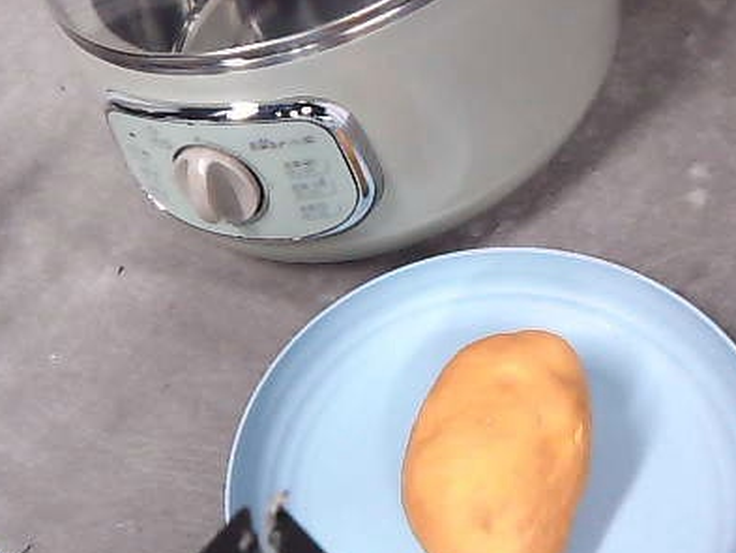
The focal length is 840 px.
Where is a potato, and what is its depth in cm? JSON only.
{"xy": [495, 473], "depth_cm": 27.6}
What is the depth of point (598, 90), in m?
0.380
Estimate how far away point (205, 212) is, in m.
0.361
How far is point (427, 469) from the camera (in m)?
0.290
